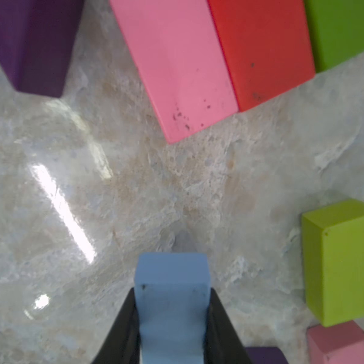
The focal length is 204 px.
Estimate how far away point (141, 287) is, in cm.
7.1
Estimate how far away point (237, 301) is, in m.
0.12
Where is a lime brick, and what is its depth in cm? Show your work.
Location: (340, 261)
Opposite edges: (341, 201), (344, 322)
Size in the image = sqrt((344 - 341)^2 + (322 - 201)^2) = 121 px
Physical size ≈ 6.4 cm
Distance from the camera = focal length * physical size / size in the image = 204 * 6.4 / 121 = 10.8 cm
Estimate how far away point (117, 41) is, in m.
0.08
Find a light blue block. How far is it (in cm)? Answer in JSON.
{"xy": [171, 303], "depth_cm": 7.2}
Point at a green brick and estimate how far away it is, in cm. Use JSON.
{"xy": [349, 31], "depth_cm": 7.3}
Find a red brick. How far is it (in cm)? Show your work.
Location: (262, 51)
Opposite edges: (223, 56), (308, 31)
Size in the image = sqrt((308 - 223)^2 + (56 - 31)^2) = 89 px
Physical size ≈ 3.1 cm
Distance from the camera = focal length * physical size / size in the image = 204 * 3.1 / 89 = 7.1 cm
